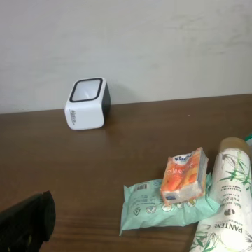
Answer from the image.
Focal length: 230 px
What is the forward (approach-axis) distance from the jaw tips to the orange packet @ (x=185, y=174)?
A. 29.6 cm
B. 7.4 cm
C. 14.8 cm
C.
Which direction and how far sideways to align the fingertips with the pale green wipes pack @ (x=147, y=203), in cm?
1.6 cm to the left
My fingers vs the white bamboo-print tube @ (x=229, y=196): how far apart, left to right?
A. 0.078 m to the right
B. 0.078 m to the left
A.
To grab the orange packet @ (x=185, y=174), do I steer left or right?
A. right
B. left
A.
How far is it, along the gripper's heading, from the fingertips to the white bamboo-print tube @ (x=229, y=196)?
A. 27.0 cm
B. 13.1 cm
B.
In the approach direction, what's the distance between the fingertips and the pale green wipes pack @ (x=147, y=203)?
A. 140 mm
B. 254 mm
A.
